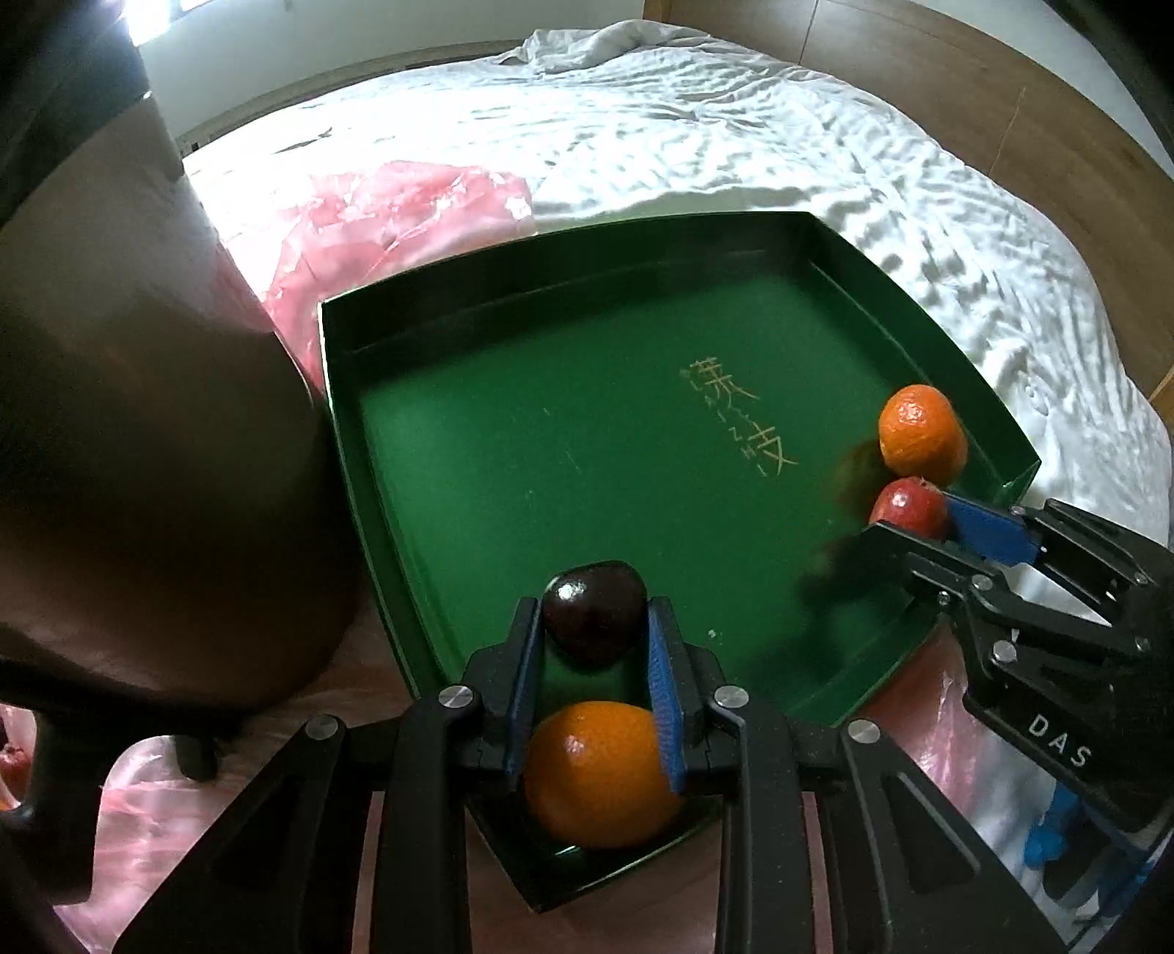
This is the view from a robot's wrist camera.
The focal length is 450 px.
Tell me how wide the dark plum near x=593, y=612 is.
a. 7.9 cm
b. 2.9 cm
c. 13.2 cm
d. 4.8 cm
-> b. 2.9 cm
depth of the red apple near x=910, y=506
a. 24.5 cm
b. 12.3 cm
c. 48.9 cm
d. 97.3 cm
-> b. 12.3 cm
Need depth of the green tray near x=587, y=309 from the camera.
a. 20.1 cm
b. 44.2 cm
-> a. 20.1 cm
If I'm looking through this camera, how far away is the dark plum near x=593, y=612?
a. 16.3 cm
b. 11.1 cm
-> b. 11.1 cm
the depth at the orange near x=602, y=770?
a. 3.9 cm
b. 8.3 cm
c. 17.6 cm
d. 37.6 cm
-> b. 8.3 cm
